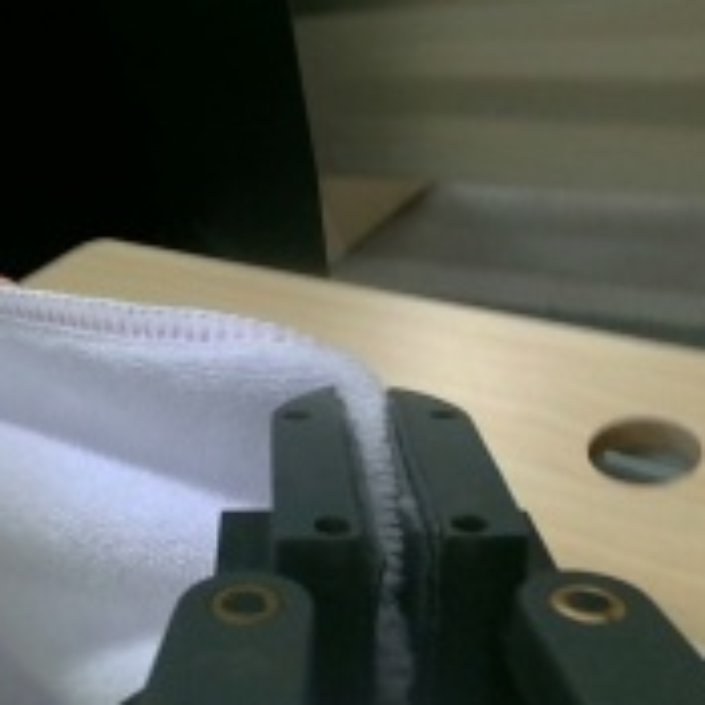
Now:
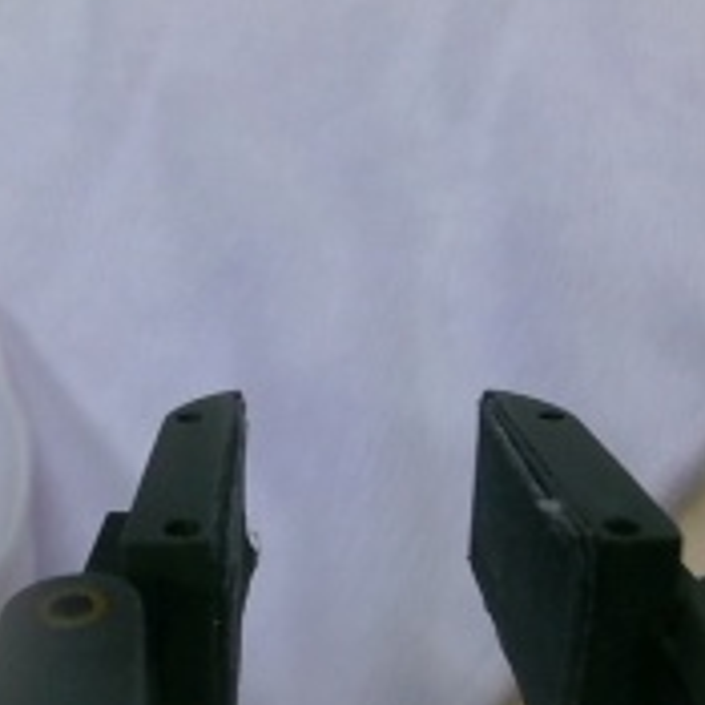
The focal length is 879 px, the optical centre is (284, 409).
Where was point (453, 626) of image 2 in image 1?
out of view
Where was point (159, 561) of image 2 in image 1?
on the gripper
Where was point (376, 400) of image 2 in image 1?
out of view
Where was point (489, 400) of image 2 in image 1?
on the gripper
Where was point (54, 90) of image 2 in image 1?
out of view
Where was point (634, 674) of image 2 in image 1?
on the gripper
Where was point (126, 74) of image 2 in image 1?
out of view
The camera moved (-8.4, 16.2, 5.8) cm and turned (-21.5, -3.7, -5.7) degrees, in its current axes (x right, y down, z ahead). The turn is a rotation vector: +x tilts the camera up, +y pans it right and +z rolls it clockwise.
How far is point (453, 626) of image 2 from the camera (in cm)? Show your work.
Same point in image 1: out of view, so can't triangulate
Estimated depth ~ 16.4 cm
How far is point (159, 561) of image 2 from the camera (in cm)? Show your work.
Same point in image 1: it moves with the camera, so can't triangulate
Estimated depth ~ 7.4 cm
